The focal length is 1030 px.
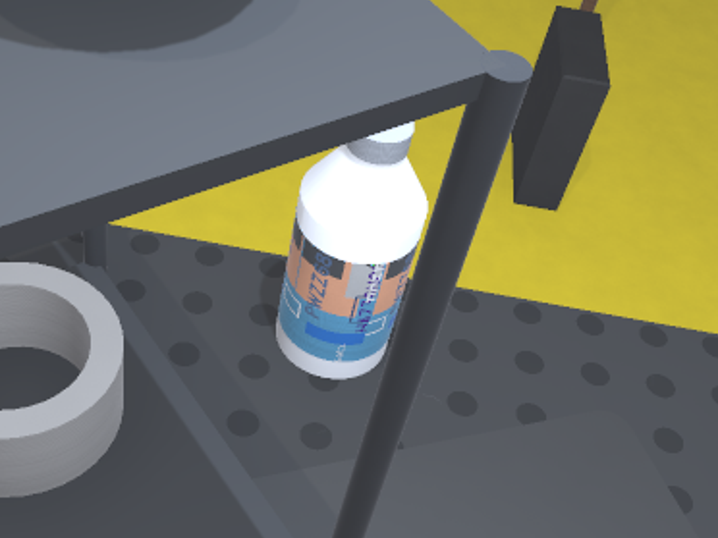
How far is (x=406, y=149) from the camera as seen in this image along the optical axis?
1.574 feet

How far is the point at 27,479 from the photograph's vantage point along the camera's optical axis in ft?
1.51

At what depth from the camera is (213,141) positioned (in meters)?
0.22

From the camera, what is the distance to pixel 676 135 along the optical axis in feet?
6.97

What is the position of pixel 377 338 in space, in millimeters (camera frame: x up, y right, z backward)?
(-37, 10, -551)

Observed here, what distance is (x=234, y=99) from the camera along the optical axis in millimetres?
236

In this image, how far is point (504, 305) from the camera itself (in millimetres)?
626

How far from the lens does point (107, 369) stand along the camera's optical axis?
0.47m

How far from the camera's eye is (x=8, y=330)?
0.52m

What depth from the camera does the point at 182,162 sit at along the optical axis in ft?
0.71
